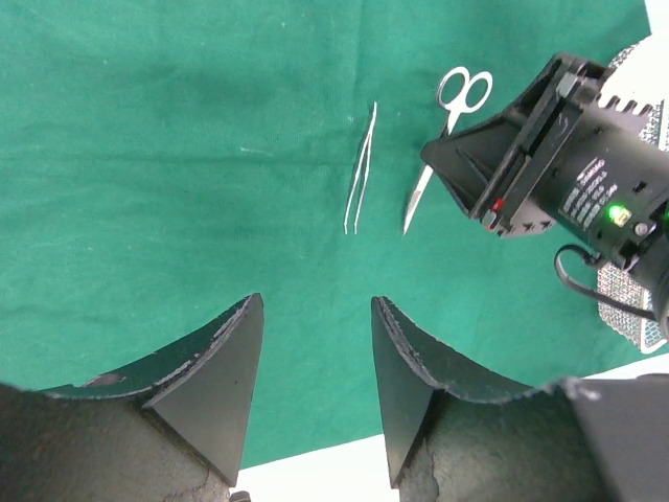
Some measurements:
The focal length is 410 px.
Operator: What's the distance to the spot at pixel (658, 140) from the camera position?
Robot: 341 mm
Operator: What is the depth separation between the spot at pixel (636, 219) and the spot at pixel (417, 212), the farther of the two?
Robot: 169 mm
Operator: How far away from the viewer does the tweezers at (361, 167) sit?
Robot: 315 mm
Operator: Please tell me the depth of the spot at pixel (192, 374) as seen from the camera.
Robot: 77 mm
